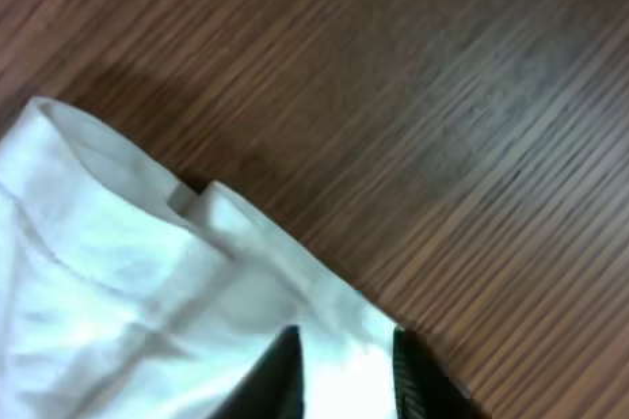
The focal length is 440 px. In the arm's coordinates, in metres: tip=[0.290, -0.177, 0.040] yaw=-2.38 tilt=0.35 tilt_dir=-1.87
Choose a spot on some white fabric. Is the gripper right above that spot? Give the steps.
White fabric: pixel (119, 286)
Where the gripper would land: (311, 258)
Offset right in the image ≈ -0.051 m
Offset up in the image ≈ 0.007 m (as if seen from straight overhead; perspective puts the point's pixel below the landing spot)
Image right, in the arm's axes = (cos(yaw), sin(yaw)) = (cos(-2.38), sin(-2.38)) = (-0.724, -0.690)
Image up, in the arm's axes = (-sin(yaw), cos(yaw)) = (0.690, -0.724)
Move = offset right * image right + offset up * image up = -0.051 * (-0.724, -0.690) + 0.007 * (0.690, -0.724) = (0.042, 0.030) m
Goal = tip + move = (0.290, -0.177) + (0.042, 0.030) = (0.332, -0.147) m
Length of the move = sqrt(0.042^2 + 0.030^2) = 0.052 m
Lined up (within 0.02 m)? 0.052 >= 0.02, so no
